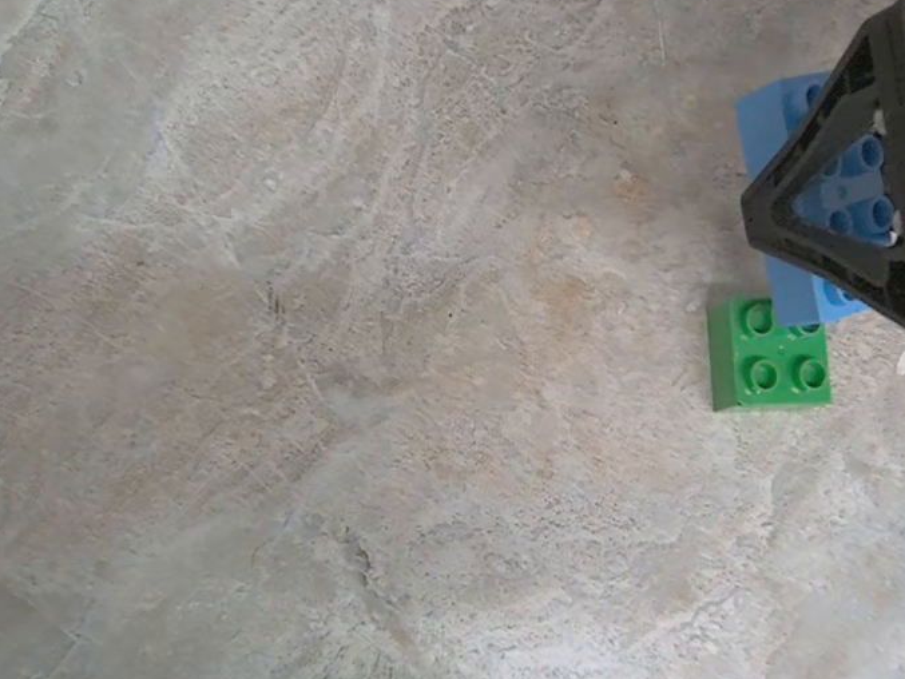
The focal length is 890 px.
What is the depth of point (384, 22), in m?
0.283
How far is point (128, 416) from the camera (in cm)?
25.4
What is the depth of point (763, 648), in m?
0.278
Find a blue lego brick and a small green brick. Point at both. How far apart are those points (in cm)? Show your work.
Blue lego brick: pixel (845, 202), depth: about 24.9 cm
Small green brick: pixel (765, 364), depth: about 27.1 cm
Gap across the image: about 4.6 cm
Depth gap = 27.1 - 24.9 = 2.2 cm
Total distance = sqrt(gap across the image^2 + depth gap^2) = sqrt(4.6^2 + 2.2^2) = 5.1 cm
